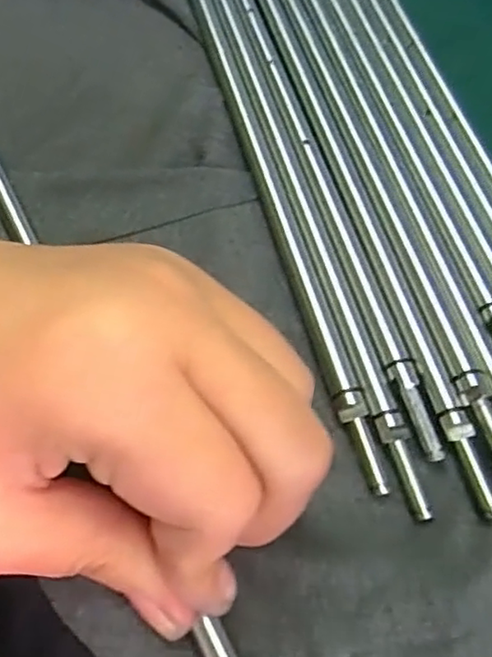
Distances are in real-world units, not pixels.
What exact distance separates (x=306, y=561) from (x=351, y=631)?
17mm

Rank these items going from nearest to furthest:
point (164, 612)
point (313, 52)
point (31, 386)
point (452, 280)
point (31, 386), point (164, 612), point (452, 280), point (313, 52)

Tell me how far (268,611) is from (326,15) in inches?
7.94

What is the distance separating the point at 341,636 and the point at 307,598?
1.0cm

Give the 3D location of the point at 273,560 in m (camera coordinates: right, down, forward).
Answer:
(0.006, 0.054, 0.151)

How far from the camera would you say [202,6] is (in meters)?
0.23

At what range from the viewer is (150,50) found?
237 millimetres

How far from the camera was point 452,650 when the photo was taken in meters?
0.14

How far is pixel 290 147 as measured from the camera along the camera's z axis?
0.672 ft

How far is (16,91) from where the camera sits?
0.22m

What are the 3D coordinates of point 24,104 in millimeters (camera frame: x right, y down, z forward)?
(-79, -80, 221)

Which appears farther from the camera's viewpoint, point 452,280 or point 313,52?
point 313,52

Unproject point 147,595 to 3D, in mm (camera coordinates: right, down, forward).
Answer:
(-21, 57, 137)

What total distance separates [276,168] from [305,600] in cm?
12.7

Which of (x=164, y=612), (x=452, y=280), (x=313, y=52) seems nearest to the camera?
(x=164, y=612)

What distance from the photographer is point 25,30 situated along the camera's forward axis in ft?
0.78

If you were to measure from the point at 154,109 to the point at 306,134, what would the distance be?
5.6 cm

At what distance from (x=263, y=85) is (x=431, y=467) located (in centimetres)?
13.9

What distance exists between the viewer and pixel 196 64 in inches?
9.08

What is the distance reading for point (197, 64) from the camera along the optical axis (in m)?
0.23

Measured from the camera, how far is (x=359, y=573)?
147 millimetres

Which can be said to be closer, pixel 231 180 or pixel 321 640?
pixel 321 640

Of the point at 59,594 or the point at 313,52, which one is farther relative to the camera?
the point at 313,52
